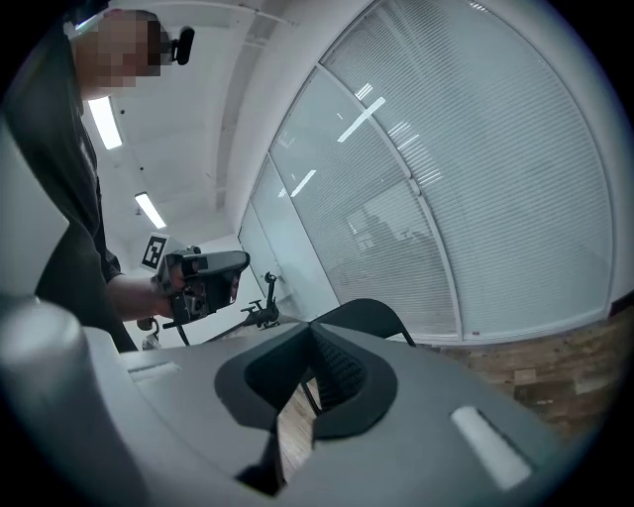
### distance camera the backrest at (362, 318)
around 55.6 cm

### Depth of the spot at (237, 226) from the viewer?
around 373.7 cm

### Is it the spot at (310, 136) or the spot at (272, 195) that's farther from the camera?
the spot at (272, 195)

